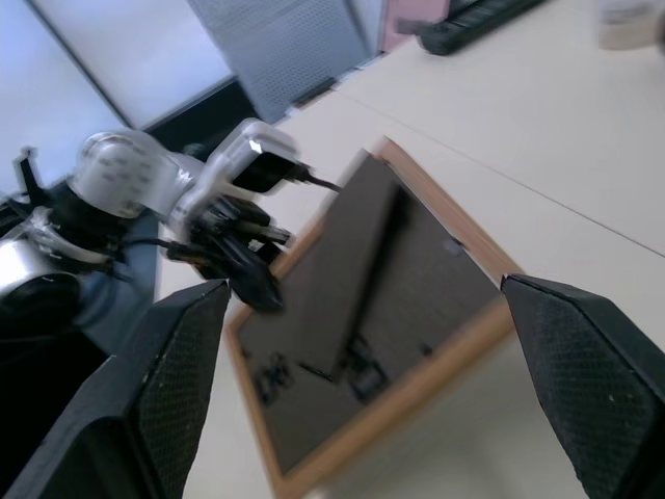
how about point (232, 198), is it farther than 20 cm from the camera
Return a boolean.

True

depth check: point (428, 256) vs point (561, 416), which is farther

point (428, 256)

What's the distance to point (233, 236) from the camera position? (in cm) Leave out the unit.

28.8

